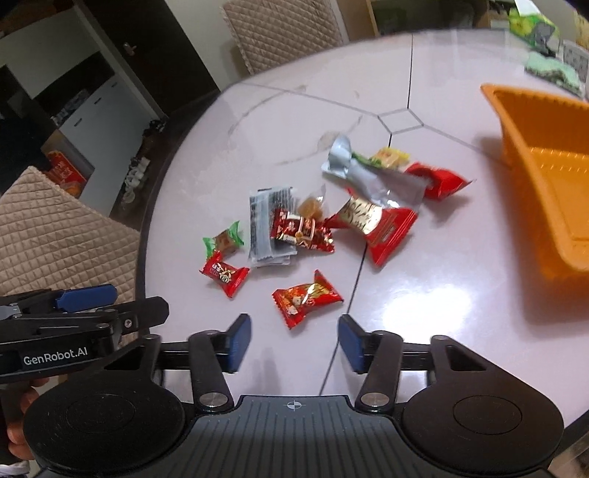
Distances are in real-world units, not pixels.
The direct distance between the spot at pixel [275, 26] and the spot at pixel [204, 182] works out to 96.6 cm.
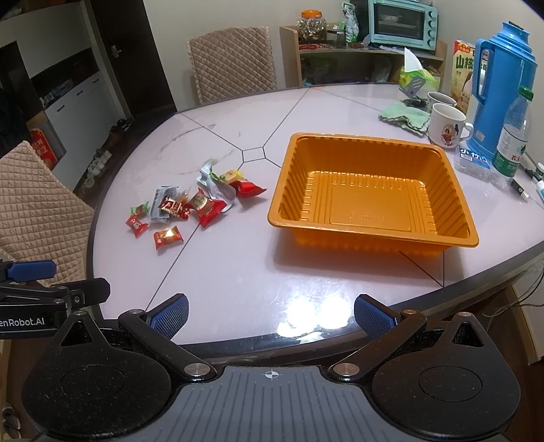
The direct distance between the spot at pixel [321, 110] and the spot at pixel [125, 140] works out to 259.1 cm.
